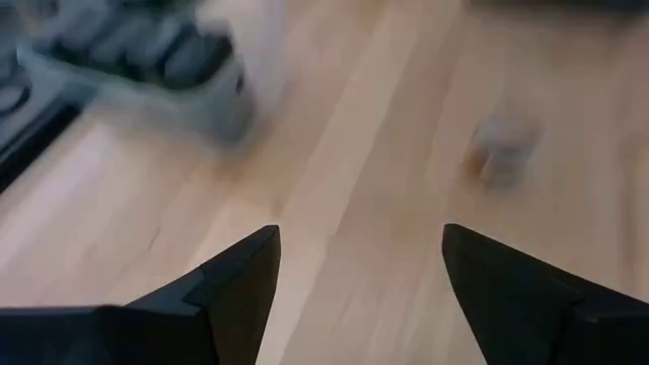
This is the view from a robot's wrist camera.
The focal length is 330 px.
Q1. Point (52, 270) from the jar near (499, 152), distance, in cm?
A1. 36.6 cm

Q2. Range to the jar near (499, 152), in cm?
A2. 27.1 cm

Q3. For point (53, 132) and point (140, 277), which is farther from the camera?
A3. point (53, 132)

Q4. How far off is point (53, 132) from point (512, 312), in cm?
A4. 41.7 cm

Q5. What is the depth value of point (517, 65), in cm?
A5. 32.4 cm

